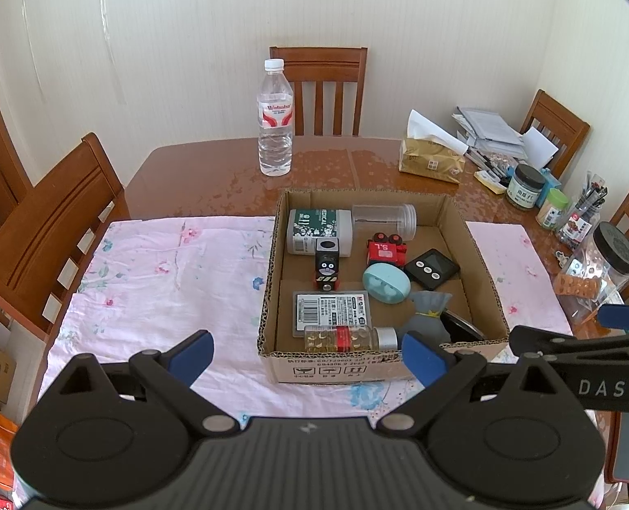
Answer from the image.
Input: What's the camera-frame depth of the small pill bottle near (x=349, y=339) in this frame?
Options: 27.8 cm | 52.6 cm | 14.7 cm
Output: 27.8 cm
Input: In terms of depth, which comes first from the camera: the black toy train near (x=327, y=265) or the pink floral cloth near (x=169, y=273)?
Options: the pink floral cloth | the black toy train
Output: the black toy train
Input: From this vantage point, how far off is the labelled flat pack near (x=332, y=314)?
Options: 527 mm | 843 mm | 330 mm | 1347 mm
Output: 330 mm
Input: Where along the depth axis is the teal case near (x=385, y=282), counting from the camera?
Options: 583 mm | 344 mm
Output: 344 mm
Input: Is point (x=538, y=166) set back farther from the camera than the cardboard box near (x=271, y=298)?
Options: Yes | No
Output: Yes
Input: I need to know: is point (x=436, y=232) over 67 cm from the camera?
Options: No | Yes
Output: No
